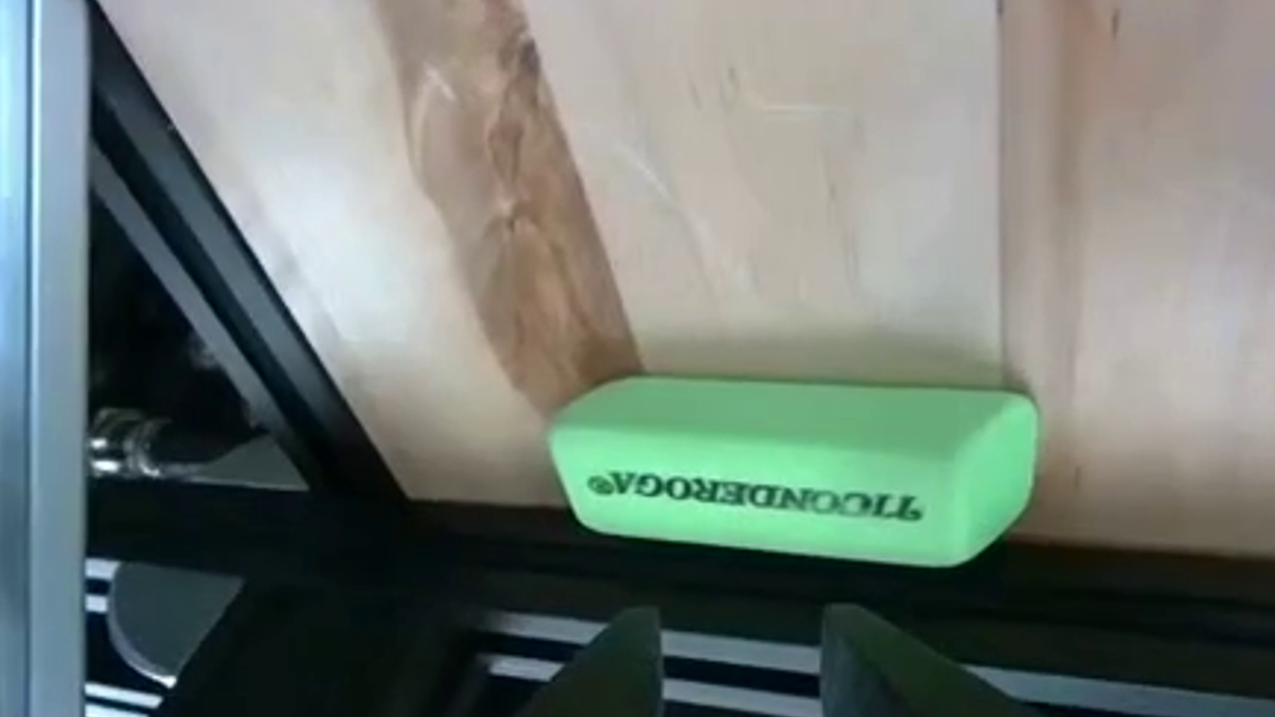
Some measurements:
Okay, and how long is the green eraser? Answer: 6 cm
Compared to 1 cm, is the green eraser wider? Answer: yes
